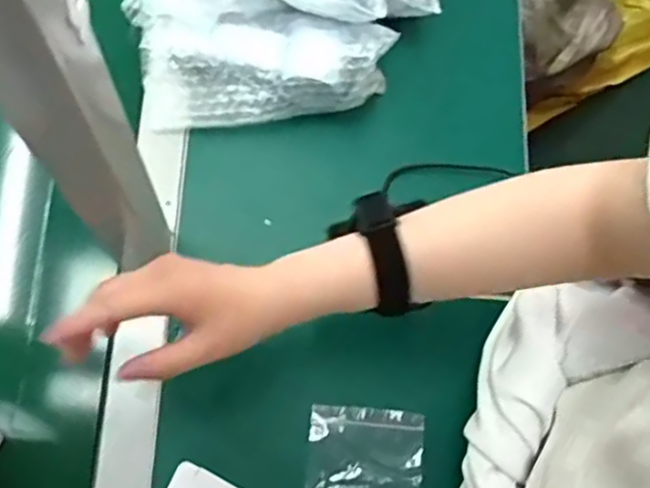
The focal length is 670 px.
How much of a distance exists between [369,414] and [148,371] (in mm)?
213

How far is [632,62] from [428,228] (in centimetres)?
126.5

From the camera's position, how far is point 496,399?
46.0cm

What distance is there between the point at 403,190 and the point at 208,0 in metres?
0.228

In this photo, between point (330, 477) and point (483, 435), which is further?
point (330, 477)

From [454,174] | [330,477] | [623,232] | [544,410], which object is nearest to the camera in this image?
[623,232]

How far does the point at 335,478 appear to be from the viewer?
512mm

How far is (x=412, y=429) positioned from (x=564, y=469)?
132 mm

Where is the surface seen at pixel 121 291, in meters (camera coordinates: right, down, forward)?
(-0.111, 0.026, 0.355)

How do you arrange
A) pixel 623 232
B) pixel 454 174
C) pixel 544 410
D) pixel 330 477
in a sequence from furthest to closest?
pixel 454 174, pixel 330 477, pixel 544 410, pixel 623 232

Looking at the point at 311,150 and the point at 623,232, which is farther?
the point at 311,150

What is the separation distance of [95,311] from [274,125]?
288mm

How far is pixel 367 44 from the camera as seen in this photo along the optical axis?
0.540m

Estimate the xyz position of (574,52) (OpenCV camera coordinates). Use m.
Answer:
(0.422, -0.326, 1.189)

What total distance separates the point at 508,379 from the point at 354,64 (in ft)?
0.875

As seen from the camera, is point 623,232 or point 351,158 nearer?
point 623,232

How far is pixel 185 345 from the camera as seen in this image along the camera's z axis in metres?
0.372

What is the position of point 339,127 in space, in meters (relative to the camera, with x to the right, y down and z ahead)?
(0.012, -0.104, 0.602)

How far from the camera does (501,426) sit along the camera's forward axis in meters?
0.456

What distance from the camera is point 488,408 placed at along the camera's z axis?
46.4 cm

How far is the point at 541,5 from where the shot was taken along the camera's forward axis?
116.4cm

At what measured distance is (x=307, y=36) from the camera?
1.864 feet

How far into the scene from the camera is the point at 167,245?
0.544 m
